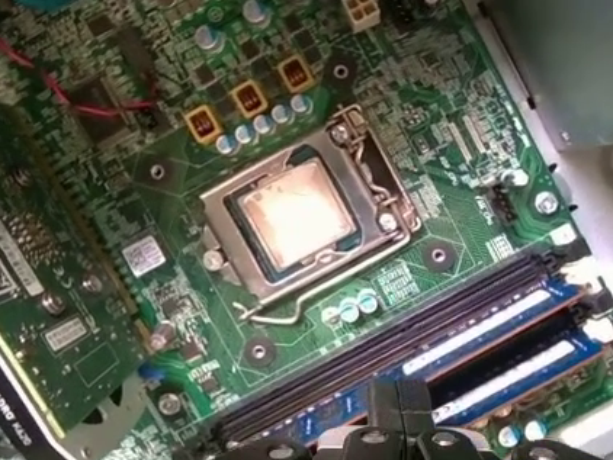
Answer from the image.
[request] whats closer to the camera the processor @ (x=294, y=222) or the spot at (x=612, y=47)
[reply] The spot at (x=612, y=47)
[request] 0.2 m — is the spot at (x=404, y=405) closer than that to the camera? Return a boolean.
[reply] True
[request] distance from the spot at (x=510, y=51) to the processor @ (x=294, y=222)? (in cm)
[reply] Approximately 10.1 cm
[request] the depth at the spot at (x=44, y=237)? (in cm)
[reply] Approximately 18.2 cm
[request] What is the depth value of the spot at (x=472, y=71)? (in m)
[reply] Approximately 0.201 m
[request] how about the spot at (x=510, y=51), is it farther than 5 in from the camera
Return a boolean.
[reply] True
